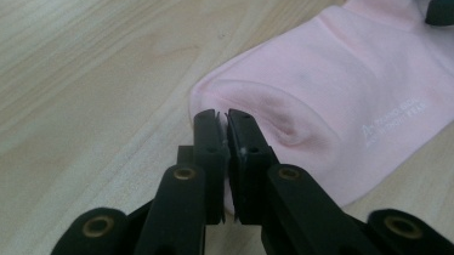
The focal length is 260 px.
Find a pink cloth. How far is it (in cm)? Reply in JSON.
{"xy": [341, 86], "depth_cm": 11.1}
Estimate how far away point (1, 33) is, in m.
0.128
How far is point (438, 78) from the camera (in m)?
0.125
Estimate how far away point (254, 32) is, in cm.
14.2
